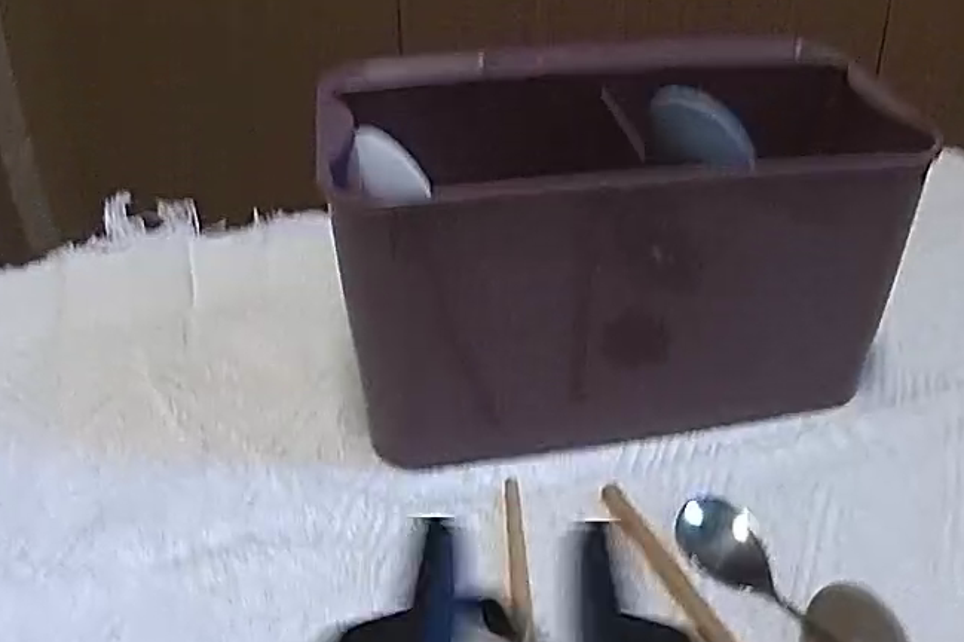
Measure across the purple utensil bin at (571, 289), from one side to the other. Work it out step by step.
Physical size ≈ 13.4 cm
Edge pixels: (614, 44), (661, 432)
Apparent size = √((661 − 614)² + (432 − 44)²) = 391 px
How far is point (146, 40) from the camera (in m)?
0.901
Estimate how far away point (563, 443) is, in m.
0.302
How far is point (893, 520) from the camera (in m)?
0.281
